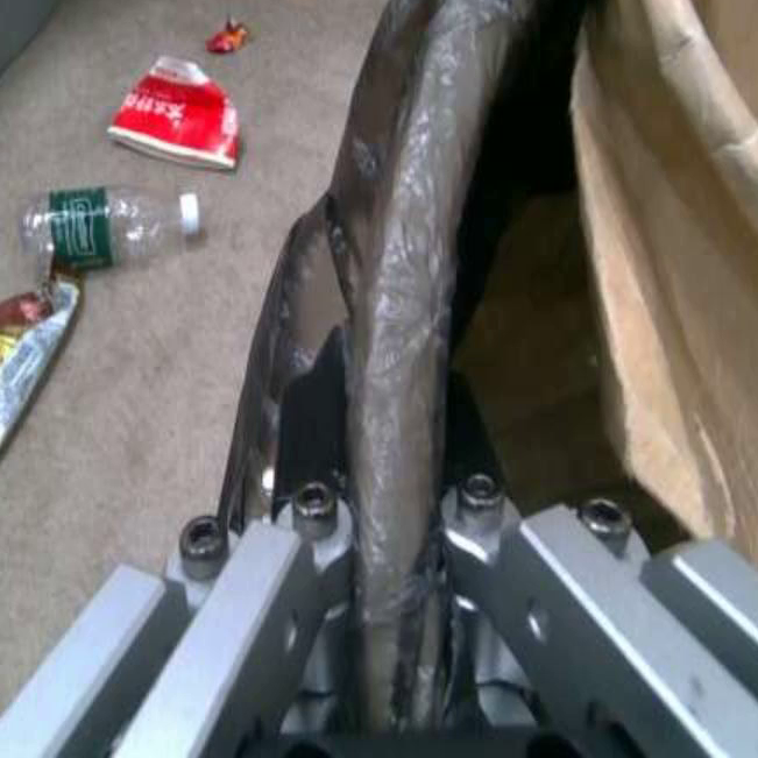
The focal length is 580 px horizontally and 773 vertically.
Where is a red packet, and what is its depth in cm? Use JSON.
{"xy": [178, 115], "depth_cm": 74.2}
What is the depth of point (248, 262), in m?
0.633
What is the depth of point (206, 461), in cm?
49.4
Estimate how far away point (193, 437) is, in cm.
50.7
